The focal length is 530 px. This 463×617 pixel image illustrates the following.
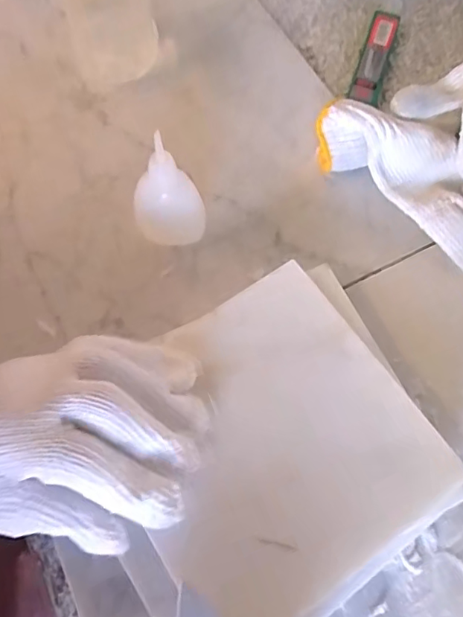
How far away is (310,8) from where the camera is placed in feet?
1.522

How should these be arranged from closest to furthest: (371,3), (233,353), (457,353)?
(233,353)
(457,353)
(371,3)

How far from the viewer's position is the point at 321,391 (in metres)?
0.295

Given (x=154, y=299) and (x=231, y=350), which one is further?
(x=154, y=299)

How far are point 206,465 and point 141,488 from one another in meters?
0.041

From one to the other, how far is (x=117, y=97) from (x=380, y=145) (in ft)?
0.675

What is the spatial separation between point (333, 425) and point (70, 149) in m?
0.273

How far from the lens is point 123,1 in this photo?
0.369 meters

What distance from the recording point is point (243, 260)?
357 millimetres

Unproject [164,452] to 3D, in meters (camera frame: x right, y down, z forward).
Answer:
(-0.032, 0.069, 0.258)

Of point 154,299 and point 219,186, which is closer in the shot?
point 154,299

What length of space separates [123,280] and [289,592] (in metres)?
0.204

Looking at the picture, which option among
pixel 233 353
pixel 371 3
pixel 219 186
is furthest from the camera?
pixel 371 3

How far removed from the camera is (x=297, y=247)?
0.364 m

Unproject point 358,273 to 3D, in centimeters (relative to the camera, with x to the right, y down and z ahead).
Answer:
(8.5, -2.4, 35.7)

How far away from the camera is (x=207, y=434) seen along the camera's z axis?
0.920 ft

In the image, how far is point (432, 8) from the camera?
465 mm

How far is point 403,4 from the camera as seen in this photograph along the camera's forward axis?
46.3 centimetres

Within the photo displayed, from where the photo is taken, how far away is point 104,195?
377 mm

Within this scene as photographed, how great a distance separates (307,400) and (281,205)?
149 mm

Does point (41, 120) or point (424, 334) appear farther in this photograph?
point (41, 120)

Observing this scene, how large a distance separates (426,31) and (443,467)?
0.370 m

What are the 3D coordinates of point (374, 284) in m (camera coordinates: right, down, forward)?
(0.095, -0.016, 0.353)
